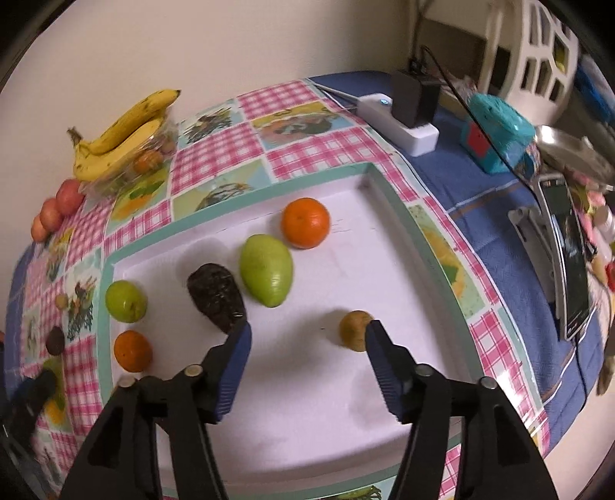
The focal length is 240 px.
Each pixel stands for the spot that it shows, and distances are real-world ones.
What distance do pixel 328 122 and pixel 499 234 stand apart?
9.48 inches

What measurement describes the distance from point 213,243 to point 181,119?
34.5cm

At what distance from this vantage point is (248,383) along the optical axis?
0.498ft

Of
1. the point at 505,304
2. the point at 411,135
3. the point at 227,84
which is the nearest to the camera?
the point at 505,304

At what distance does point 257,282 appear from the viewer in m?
0.152

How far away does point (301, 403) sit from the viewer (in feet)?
0.467

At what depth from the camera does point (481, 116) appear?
18.1 cm

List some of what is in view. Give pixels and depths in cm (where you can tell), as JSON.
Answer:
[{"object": "dark avocado", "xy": [216, 296], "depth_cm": 15.7}, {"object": "phone", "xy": [569, 254]}, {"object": "white tray", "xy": [346, 385], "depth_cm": 14.5}, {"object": "green apple", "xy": [126, 301], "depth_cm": 15.8}, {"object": "small brown fruit", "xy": [356, 330], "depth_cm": 14.0}, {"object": "green mango", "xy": [266, 270], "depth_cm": 15.2}]

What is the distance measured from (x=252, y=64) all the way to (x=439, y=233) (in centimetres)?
43.2

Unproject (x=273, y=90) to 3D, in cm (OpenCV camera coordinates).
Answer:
(-6.0, -31.9, 34.4)

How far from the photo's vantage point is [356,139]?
0.243 meters

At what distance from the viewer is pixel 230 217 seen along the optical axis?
20.6 centimetres

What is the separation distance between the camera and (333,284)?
0.584 feet

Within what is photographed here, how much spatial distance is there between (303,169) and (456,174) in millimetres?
176

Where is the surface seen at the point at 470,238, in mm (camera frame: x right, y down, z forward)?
(155, -25, 183)

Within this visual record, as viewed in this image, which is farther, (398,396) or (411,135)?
(411,135)

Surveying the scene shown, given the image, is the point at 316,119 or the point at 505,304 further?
the point at 316,119

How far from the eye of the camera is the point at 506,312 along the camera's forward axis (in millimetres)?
149
